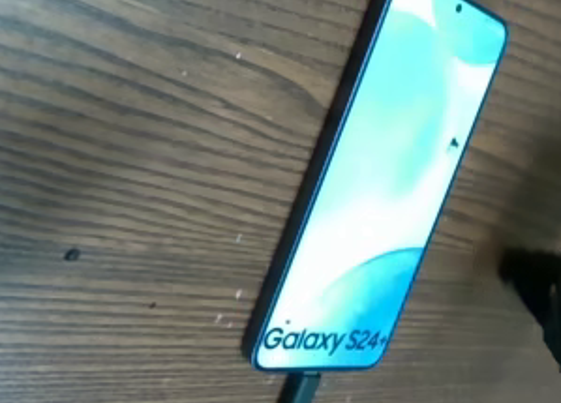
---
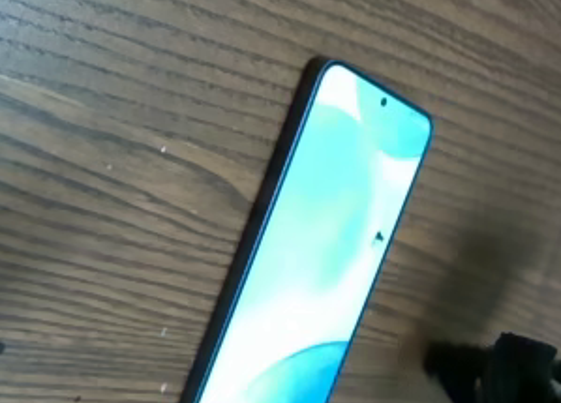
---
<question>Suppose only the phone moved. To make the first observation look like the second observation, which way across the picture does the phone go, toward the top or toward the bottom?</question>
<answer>toward the bottom</answer>
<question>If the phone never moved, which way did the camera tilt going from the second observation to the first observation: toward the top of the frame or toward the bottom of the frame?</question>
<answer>toward the bottom of the frame</answer>
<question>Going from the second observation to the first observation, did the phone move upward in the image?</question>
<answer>yes</answer>
